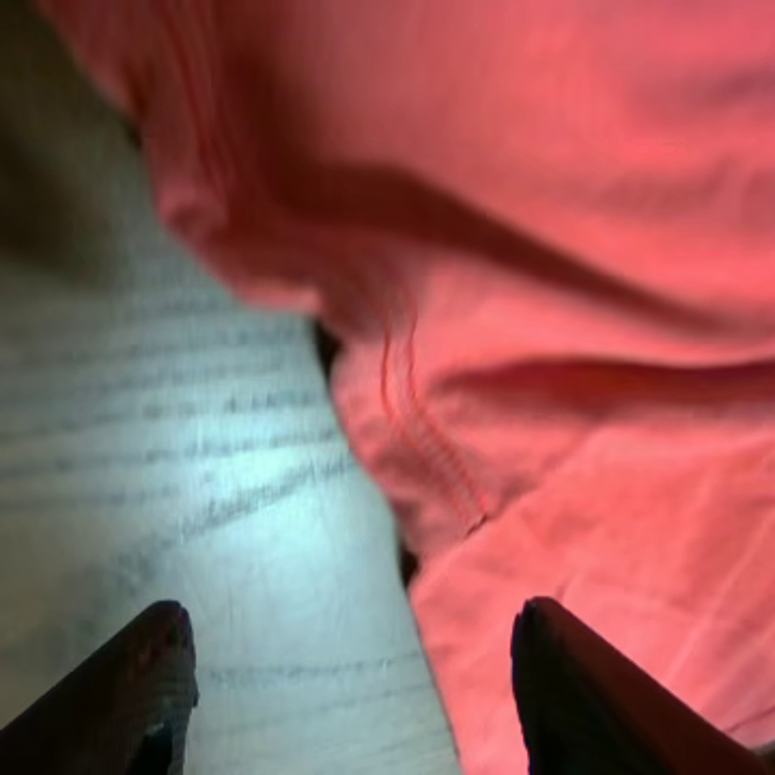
Operator: Homework: in the wrist camera image, how far above or below the gripper axis is the coral-red garment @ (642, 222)? Reply in plain English.
Robot: From the hand camera's perspective, the coral-red garment is offset from the gripper centerline by 0.038 m up.
Operator: Tell me which way, left or right, the TCP should go for the coral-red garment. Reply in plain English.
Robot: The coral-red garment is positioned to the gripper's right.
Operator: Determine if the end effector, advanced 0.04 m along its pointing direction, would still be short of the coral-red garment. (yes/no)
Robot: yes
